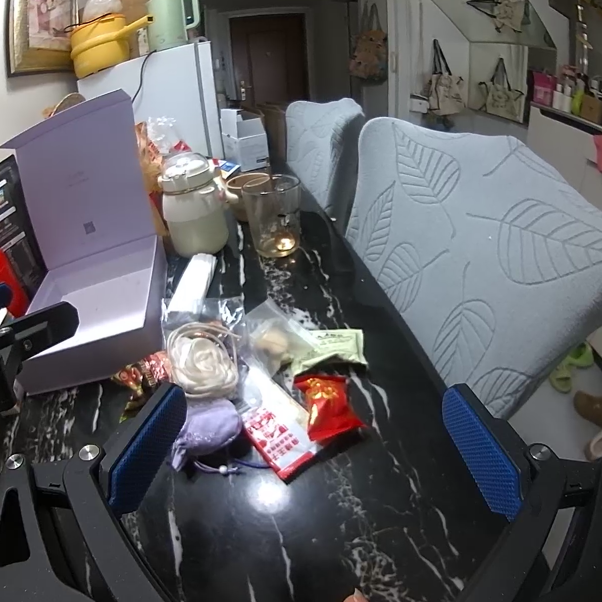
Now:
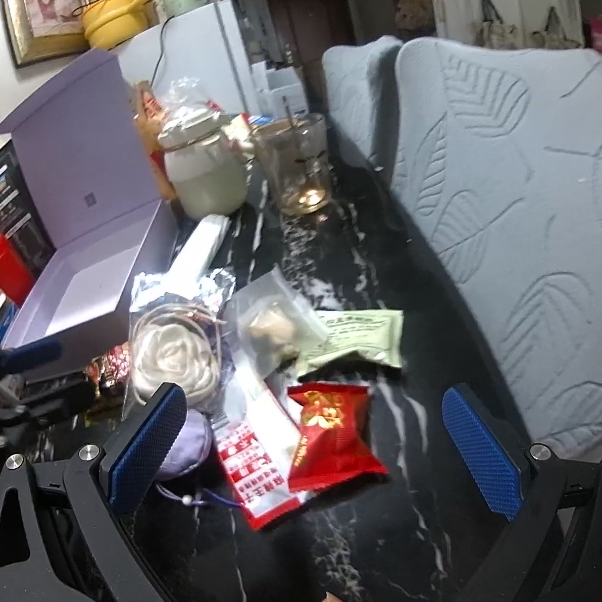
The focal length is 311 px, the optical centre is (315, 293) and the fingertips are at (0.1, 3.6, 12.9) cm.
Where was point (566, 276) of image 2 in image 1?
[477, 302]
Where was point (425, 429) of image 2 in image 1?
[387, 404]
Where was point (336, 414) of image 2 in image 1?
[332, 390]
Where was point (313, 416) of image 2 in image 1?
[317, 392]
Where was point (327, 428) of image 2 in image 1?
[328, 398]
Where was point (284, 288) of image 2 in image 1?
[278, 313]
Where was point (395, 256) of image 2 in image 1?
[353, 292]
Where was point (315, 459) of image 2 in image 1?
[322, 419]
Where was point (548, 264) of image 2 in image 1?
[464, 295]
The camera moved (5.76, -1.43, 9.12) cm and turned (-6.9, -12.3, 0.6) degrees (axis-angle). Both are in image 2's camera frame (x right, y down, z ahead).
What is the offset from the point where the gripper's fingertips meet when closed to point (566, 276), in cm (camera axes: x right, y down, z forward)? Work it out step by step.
In image 1: (477, 302)
Lens distortion: too large to triangulate
Depth ≈ 16.8 cm
Right of the camera ≈ 17.9 cm
Down from the camera ≈ -1.2 cm
Offset = (right, down, depth) − fingertips = (17.9, -1.2, 16.8) − (0.1, 3.6, 12.9) = (17.8, -4.8, 3.9) cm
Would closing now pinch that exact spot? no
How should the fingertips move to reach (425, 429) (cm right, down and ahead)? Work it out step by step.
In image 1: (387, 404)
Lens distortion: too large to triangulate
Depth ≈ 17.0 cm
Right of the camera ≈ 6.8 cm
Down from the camera ≈ 8.4 cm
Offset = (right, down, depth) − fingertips = (6.8, 8.4, 17.0) − (0.1, 3.6, 12.9) = (6.7, 4.8, 4.1) cm
Would closing now pinch that exact spot? no
